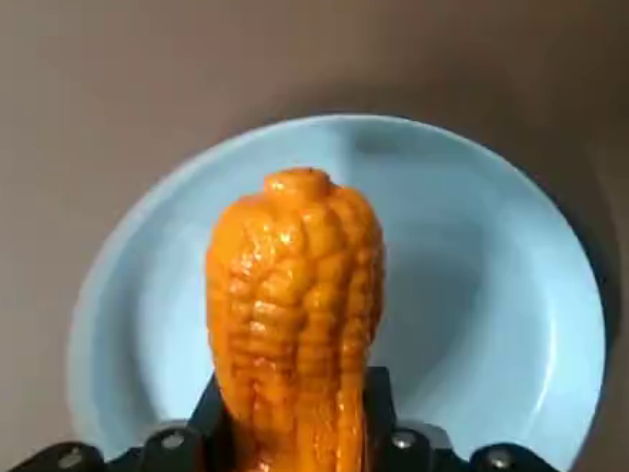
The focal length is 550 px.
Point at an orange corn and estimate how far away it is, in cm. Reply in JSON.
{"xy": [295, 251], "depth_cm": 11.2}
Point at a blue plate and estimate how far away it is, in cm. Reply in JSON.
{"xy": [489, 344], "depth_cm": 21.3}
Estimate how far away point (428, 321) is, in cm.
21.0
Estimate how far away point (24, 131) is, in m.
0.187
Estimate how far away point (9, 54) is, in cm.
18.1
